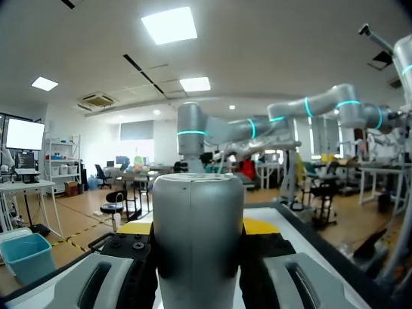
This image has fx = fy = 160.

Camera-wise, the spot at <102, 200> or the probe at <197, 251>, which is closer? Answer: The probe at <197, 251>, it seems.
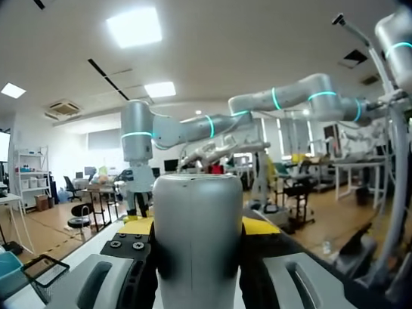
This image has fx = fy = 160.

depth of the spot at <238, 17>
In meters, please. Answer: The depth is 1.37 m.
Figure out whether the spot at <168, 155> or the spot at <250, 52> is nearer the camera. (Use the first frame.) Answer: The spot at <250, 52> is closer to the camera.
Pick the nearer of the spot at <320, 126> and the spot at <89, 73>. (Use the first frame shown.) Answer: The spot at <89, 73> is in front.
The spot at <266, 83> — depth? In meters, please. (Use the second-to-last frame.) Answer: Estimated at 3.18 m.
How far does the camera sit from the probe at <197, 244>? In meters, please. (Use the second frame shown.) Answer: It's 0.07 m away.
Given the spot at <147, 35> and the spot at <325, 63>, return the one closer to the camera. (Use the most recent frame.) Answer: The spot at <147, 35> is nearer.
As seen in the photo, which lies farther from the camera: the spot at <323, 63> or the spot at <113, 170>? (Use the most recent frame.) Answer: The spot at <113, 170> is farther.
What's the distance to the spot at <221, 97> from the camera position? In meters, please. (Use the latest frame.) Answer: The camera is 3.91 m from the spot at <221, 97>.
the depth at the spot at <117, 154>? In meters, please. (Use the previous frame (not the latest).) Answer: I'd say 5.11 m.
